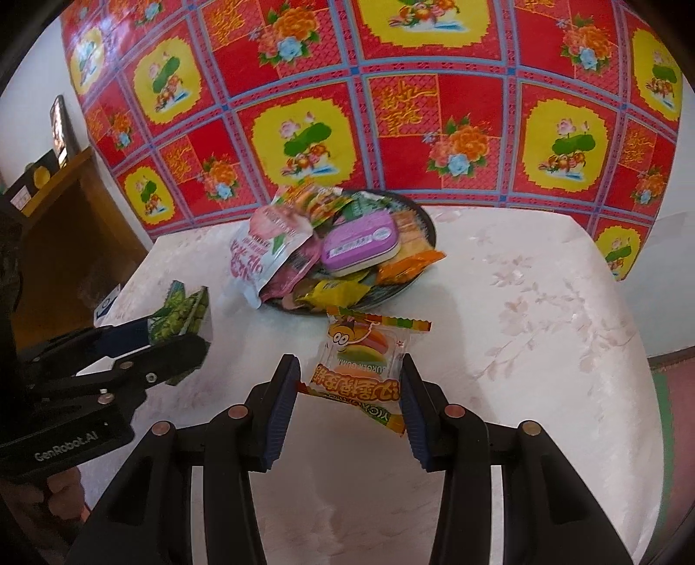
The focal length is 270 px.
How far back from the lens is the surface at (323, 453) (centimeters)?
13.6 centimeters.
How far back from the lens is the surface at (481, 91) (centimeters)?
17.2 centimeters.
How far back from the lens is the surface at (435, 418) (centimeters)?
7.5 centimeters.
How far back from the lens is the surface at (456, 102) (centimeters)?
18.9 centimeters.
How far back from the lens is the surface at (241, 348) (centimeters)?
19.8 centimeters.
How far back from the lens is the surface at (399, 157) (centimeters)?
25.0 centimeters.
